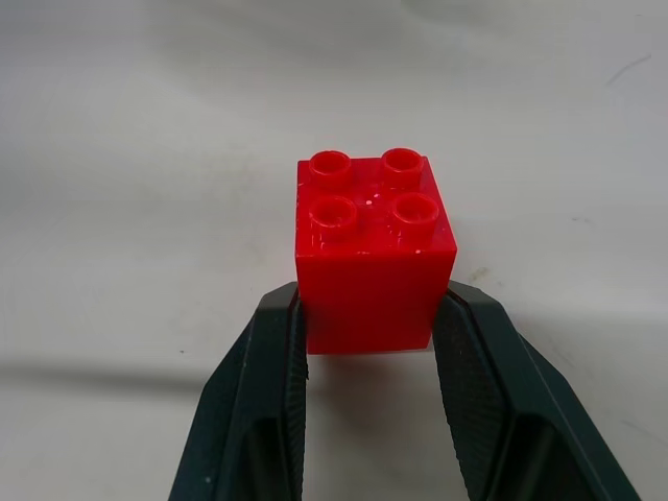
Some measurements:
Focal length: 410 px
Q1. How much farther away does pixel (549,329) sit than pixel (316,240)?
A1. About 0.034 meters further away.

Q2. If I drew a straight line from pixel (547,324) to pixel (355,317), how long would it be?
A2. Estimated: 0.058 meters.

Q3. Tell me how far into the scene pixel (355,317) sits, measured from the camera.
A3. Somewhere near 0.089 meters.

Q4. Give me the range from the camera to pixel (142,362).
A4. The camera is 0.104 meters from pixel (142,362).

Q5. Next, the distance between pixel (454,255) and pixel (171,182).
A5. approx 0.099 meters

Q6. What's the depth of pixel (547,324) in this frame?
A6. The camera is 0.113 meters from pixel (547,324).

